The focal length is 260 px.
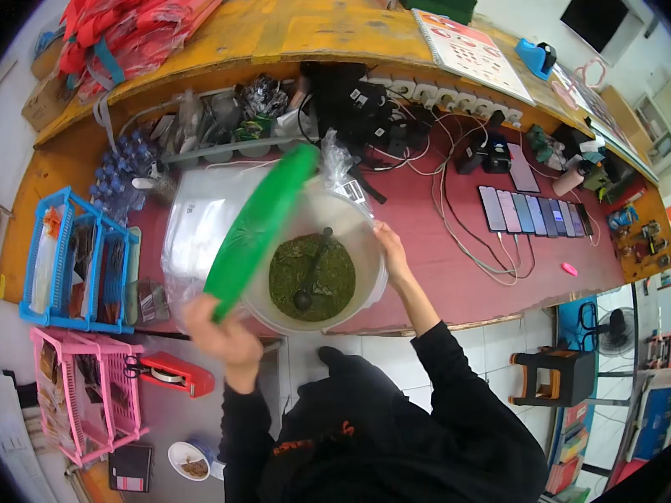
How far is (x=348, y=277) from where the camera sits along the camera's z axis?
2.008 feet

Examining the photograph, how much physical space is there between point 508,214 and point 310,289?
2.299 feet

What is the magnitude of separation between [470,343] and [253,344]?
1.55m

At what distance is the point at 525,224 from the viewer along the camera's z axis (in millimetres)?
731

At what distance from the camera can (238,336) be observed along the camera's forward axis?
0.24m

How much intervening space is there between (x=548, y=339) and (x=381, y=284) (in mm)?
1801

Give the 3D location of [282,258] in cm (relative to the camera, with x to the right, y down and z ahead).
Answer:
(-12.4, 1.5, 59.6)

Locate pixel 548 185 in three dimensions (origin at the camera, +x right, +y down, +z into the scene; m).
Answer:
(0.923, -0.299, 0.809)

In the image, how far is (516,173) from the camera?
0.81m

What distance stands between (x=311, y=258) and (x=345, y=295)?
11.8cm

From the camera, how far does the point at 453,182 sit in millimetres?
761

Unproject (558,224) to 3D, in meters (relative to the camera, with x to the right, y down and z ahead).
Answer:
(0.893, -0.116, 0.745)

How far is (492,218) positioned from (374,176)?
1.352 feet

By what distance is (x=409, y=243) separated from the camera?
26.19 inches

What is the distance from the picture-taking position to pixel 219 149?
66.1 cm

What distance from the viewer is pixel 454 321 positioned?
2.001 ft

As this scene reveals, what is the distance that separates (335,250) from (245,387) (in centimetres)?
40.8

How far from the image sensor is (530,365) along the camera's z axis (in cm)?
121.1
